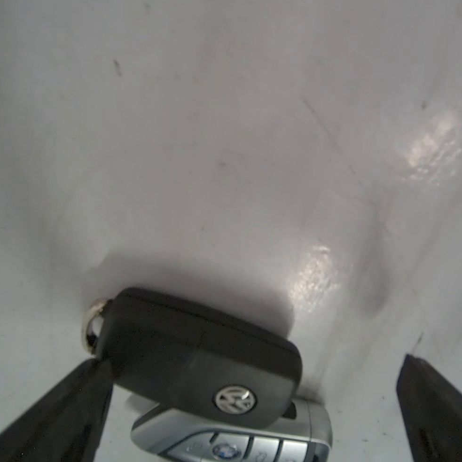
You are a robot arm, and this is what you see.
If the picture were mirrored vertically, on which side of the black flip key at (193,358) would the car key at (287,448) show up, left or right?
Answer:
right
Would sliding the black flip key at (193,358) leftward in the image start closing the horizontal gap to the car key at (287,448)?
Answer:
no
